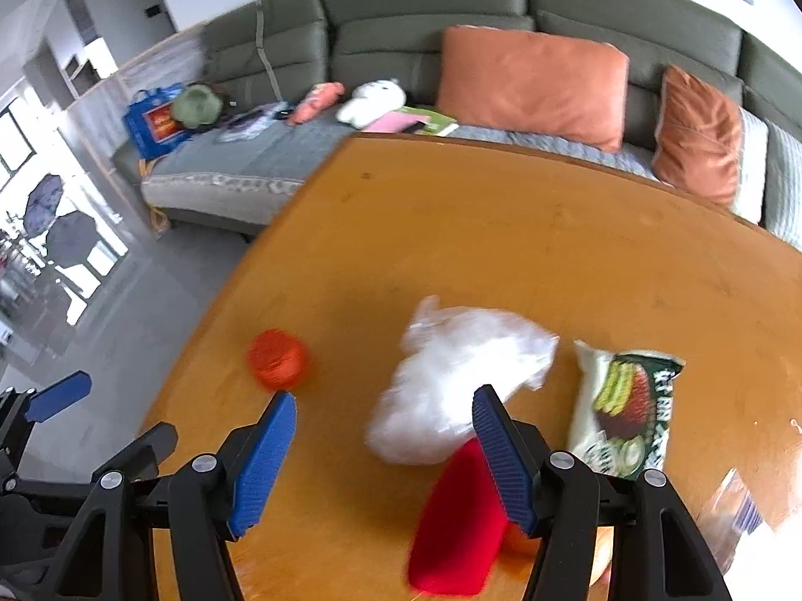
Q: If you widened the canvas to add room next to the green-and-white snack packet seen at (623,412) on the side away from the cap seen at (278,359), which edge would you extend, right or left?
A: right
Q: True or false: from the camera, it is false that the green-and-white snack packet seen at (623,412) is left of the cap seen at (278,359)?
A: true
